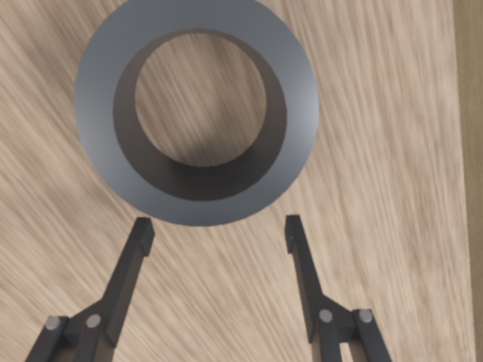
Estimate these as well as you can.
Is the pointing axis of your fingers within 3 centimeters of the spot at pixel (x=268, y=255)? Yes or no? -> no
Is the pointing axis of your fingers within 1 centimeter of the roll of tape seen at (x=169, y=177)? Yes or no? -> no
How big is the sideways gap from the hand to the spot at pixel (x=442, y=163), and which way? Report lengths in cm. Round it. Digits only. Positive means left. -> -16
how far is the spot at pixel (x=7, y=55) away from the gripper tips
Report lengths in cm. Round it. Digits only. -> 14
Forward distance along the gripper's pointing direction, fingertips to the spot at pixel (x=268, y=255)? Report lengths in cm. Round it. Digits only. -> 3
